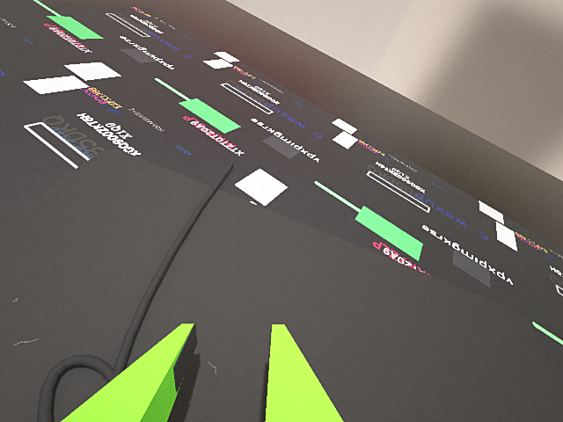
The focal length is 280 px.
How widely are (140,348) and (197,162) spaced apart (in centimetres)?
18.2

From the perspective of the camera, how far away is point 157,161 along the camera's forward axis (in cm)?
27.1

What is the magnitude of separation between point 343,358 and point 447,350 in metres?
0.096

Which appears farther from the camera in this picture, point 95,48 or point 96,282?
point 95,48

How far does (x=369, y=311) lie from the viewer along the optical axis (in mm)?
227

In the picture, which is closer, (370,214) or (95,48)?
(370,214)

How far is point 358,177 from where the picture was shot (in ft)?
1.228

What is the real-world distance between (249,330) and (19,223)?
0.545ft

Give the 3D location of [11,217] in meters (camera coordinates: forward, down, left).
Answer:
(0.187, 0.004, 0.178)

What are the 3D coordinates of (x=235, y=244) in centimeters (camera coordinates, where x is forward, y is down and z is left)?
(23.1, 2.8, 3.8)

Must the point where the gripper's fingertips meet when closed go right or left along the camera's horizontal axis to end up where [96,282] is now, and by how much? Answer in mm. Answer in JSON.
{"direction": "left", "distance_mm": 91}

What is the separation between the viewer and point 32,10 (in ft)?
1.336

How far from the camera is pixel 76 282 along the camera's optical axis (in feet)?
0.564

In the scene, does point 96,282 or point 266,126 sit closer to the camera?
point 96,282

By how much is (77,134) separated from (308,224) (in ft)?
0.754

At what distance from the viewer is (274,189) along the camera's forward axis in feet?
0.979

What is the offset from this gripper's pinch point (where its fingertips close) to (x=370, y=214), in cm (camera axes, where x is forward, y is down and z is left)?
(17.9, -5.8, -12.6)

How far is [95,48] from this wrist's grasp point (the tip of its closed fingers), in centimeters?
44.1

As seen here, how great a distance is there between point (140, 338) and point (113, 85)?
1.011 ft

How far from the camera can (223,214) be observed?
250 millimetres

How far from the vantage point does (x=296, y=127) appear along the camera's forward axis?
0.420 meters

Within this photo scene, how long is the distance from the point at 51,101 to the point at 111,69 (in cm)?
10.8

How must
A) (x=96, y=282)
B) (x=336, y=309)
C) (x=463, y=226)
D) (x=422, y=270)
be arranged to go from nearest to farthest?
1. (x=96, y=282)
2. (x=336, y=309)
3. (x=422, y=270)
4. (x=463, y=226)

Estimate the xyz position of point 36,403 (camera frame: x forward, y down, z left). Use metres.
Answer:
(0.131, 0.088, 0.113)

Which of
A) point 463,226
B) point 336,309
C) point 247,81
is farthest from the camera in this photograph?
point 247,81

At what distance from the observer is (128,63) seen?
390 mm
